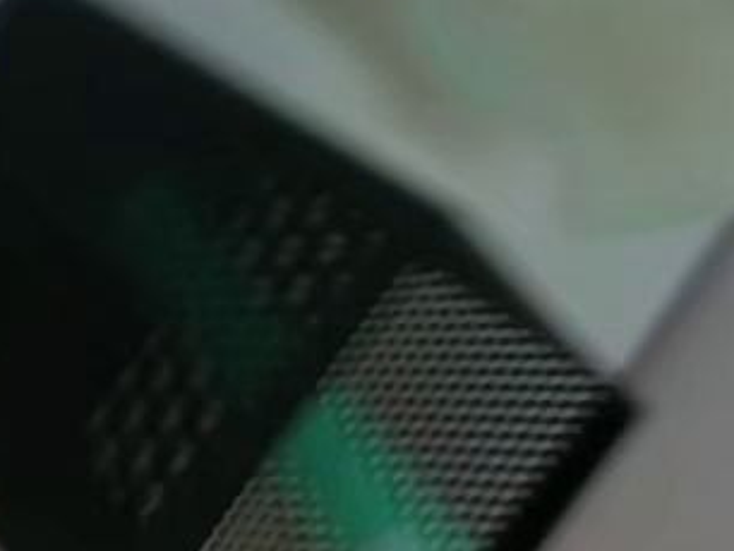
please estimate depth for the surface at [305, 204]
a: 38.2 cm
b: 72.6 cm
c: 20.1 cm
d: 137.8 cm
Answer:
c
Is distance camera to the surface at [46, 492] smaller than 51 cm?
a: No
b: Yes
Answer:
b
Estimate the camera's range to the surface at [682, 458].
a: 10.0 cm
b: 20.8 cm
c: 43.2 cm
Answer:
c
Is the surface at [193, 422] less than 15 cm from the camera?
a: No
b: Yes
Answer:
a
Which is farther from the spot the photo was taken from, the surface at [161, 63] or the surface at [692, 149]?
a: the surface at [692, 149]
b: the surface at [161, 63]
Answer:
a
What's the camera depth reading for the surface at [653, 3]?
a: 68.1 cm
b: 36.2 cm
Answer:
b
